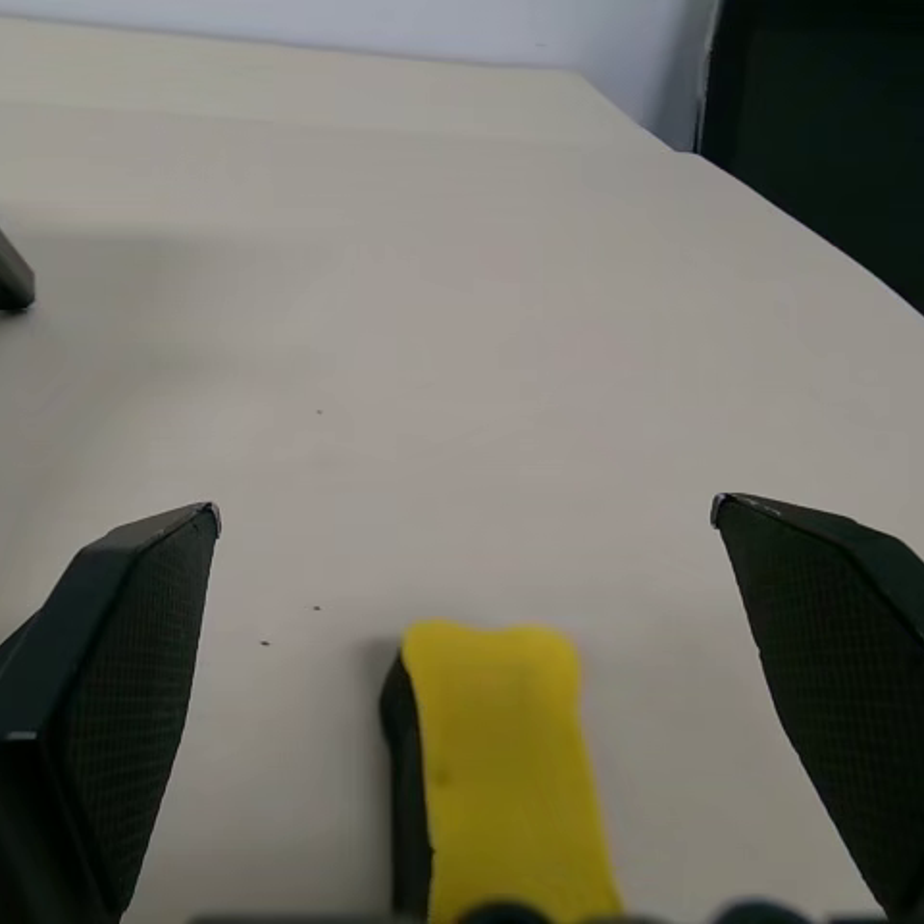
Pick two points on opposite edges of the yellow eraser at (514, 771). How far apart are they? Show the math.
Real span: about 3.6 cm
Opposite edges: (392, 780), (592, 766)
Apparent span = sqrt((592 - 392)^2 + (780 - 766)^2) = 200 px
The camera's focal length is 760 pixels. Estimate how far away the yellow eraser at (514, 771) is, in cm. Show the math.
Depth = focal length * real span / apparent span = 760 * 3.6 / 200 = 13.7 cm
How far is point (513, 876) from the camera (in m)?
0.119
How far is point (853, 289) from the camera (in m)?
0.369
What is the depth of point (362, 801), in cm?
14.2
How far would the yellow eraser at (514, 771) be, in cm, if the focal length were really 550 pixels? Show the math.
Depth = focal length * real span / apparent span = 550 * 3.6 / 200 = 9.9 cm
